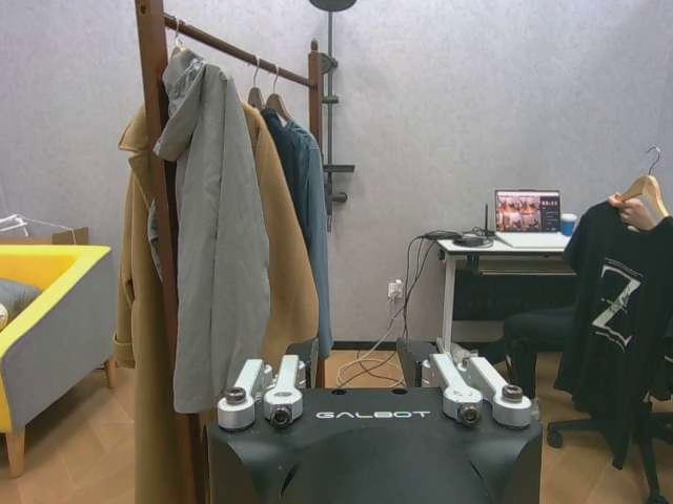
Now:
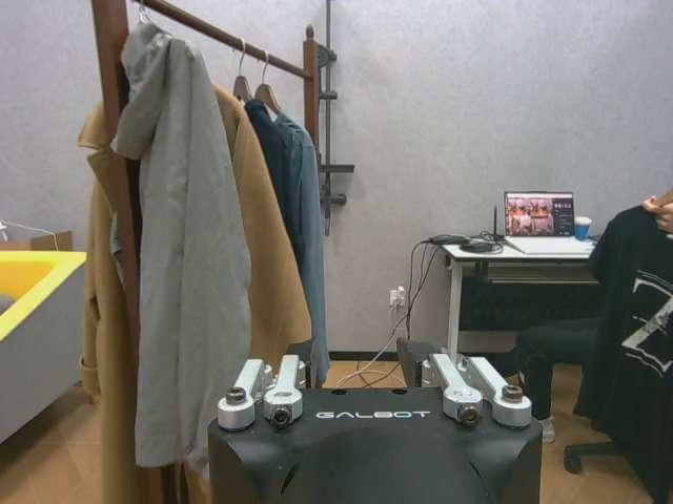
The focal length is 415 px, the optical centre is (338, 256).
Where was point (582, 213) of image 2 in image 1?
[568, 210]
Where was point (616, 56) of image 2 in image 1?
[600, 63]
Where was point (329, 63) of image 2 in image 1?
[331, 70]
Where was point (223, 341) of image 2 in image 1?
[249, 307]
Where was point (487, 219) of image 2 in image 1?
[479, 216]
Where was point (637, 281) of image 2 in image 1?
[604, 268]
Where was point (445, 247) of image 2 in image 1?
[439, 242]
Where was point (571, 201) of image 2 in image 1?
[557, 198]
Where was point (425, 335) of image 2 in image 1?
[421, 325]
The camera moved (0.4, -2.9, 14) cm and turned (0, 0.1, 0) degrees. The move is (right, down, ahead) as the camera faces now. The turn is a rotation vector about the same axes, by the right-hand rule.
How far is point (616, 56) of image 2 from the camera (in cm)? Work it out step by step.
Same point in image 1: (600, 63)
Lens distortion: small
Corrected for the turn = (600, 63) rotated by (0, -0.1, 0) degrees = (599, 63)
Parallax in x = 599 − 616 = -17 px
Pixels from centre = 599 − 338 = 261 px
Depth = (focal length × move right − pixels from centre × move ahead) / parallax = (415 × 0.4 − 261 × 14) / (-17) = (166 − 3654) / (-17) = -3488 / (-17) = 205.2 cm
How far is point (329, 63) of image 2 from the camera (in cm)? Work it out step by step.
Same point in image 1: (331, 70)
Lens distortion: small
Corrected for the turn = (331, 70) rotated by (0, -0.1, 0) degrees = (330, 70)
Parallax in y = 70 − 63 = 7 px, too small to triangulate
Depth by eye ≈ 208.4 cm
